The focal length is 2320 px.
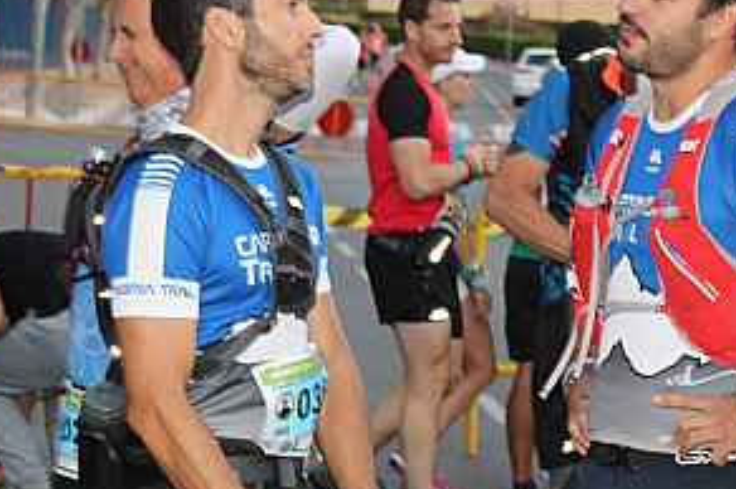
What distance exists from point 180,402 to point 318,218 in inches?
24.5

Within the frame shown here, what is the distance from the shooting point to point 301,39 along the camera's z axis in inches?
161

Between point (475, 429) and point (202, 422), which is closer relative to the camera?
point (202, 422)

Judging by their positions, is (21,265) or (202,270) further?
(21,265)

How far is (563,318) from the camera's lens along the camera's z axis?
632 cm

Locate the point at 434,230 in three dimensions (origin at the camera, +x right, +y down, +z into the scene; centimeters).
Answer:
(26, -5, 907)

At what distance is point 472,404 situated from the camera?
10.5 meters

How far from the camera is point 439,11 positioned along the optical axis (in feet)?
29.9

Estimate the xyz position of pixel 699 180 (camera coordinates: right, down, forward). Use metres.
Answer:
(0.62, -0.12, 4.34)

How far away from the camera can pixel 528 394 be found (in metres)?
9.44

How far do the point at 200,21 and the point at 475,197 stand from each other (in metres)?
24.6

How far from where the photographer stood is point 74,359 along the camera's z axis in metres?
4.61

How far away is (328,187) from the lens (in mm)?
30716

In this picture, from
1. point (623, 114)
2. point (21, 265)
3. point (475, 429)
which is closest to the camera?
point (623, 114)

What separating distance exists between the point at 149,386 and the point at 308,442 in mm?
450

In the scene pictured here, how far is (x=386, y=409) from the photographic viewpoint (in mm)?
9455

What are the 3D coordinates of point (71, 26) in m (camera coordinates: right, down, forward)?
(-7.13, -5.25, 56.32)

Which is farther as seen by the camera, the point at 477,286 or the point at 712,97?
the point at 477,286

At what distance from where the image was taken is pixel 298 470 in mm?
4137

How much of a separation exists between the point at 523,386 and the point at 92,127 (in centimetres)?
3363

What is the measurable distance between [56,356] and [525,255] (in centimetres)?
187

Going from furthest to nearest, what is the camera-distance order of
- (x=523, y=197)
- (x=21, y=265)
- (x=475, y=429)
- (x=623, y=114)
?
(x=475, y=429) > (x=21, y=265) > (x=523, y=197) > (x=623, y=114)

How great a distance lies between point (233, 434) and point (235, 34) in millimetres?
698
